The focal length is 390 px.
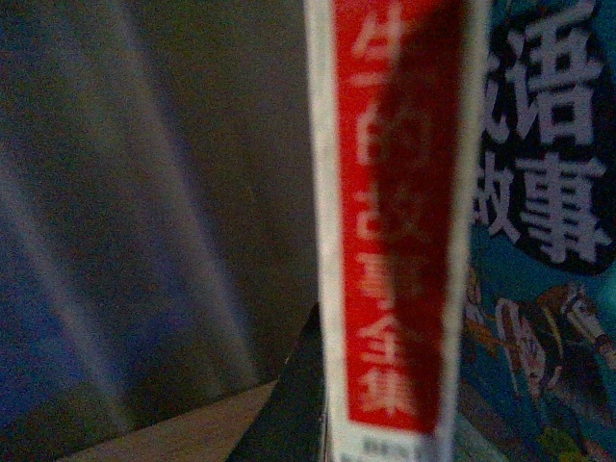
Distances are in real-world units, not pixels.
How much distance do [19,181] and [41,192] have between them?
0.02m

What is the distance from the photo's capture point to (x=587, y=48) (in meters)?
0.11

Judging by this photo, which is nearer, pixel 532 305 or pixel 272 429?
pixel 272 429

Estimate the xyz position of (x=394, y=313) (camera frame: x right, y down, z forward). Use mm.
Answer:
(14, 12, 60)

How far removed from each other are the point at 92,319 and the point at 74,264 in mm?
61

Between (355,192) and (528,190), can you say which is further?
(528,190)

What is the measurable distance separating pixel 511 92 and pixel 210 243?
1.092 ft

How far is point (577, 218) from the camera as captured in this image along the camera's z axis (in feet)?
0.42

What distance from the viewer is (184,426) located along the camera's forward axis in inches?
12.90

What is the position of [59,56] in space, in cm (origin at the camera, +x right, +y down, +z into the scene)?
(-22.7, -16.5, 34.8)

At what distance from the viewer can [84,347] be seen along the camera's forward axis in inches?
15.92

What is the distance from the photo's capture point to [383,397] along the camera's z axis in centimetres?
6.3

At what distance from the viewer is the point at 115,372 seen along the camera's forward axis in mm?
416

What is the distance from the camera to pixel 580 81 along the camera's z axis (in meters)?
0.11

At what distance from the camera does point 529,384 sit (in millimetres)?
183

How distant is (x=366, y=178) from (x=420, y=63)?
0.02 metres
